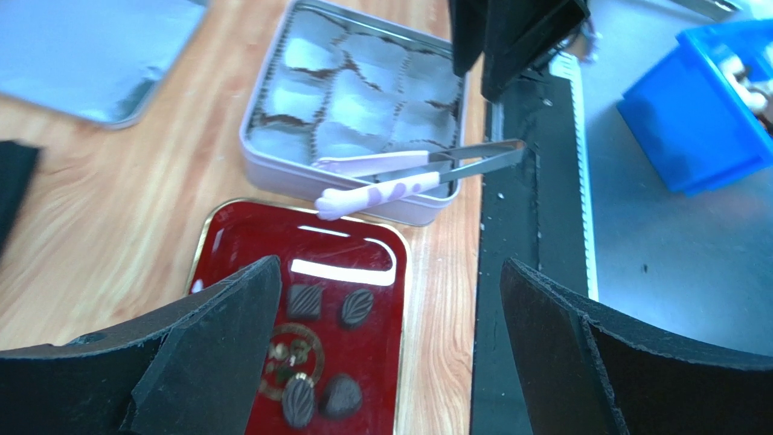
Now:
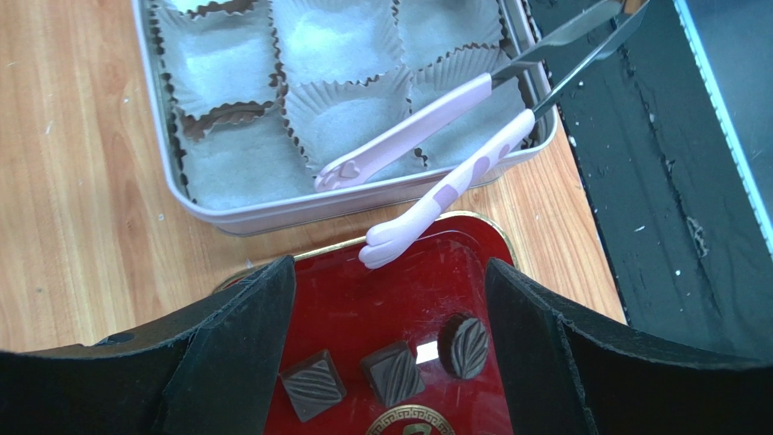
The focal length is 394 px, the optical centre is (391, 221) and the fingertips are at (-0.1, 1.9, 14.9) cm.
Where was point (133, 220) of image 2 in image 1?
[205, 153]
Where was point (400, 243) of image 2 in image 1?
[341, 205]
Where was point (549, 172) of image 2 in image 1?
[459, 237]
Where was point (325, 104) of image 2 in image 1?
[338, 140]
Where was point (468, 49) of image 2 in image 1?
[430, 143]
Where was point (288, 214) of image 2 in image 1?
[290, 176]
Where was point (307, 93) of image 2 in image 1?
[331, 128]
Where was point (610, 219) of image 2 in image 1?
[487, 282]
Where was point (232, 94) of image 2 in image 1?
[291, 113]
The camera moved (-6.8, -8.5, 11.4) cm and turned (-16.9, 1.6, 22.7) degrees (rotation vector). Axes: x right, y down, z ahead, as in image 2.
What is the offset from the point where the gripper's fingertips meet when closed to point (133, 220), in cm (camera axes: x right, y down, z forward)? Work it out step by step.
In image 1: (205, 153)
Lens distortion: small
With the camera's turn undone = (205, 153) rotated by (16.9, -1.6, -22.7) degrees = (141, 115)
Parallax in y = 115 - 220 = -105 px
Pixels from centre = 115 - 221 = -106 px
Depth = (focal length * move down - pixels from centre * move ahead) / parallax = (394 * (-8.5) - (-106) * 11.4) / (-105) = (-3349 - (-1208.4)) / (-105) = -2140.6 / (-105) = 20.4 cm
Right of the camera = (x - centre x) * depth / focal length = (133 - 391) * 20.4 / 394 = -13.4 cm
Down from the camera = (y - centre y) * depth / focal length = (220 - 221) * 20.4 / 394 = -0.1 cm
Offset = (right, down, depth) - fingertips = (-13.4, -0.1, 20.4) - (-0.1, 1.9, 14.9) = (-13.3, -2.0, 5.5) cm
Between the fingers? no
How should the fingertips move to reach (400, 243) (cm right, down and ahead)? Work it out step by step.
In image 1: (341, 205)
Lens distortion: small
With the camera's turn undone = (341, 205) rotated by (16.9, -1.6, -22.7) degrees = (301, 111)
Parallax in y = 111 - 243 = -132 px
Pixels from centre = 111 - 221 = -110 px
Depth = (focal length * move down - pixels from centre * move ahead) / parallax = (394 * (-8.5) - (-110) * 11.4) / (-132) = (-3349 - (-1254)) / (-132) = -2095 / (-132) = 15.9 cm
Right of the camera = (x - centre x) * depth / focal length = (400 - 391) * 15.9 / 394 = 0.4 cm
Down from the camera = (y - centre y) * depth / focal length = (243 - 221) * 15.9 / 394 = 0.9 cm
Offset = (right, down, depth) - fingertips = (0.4, 0.9, 15.9) - (-0.1, 1.9, 14.9) = (0.5, -1.0, 1.0) cm
Between the fingers? maybe
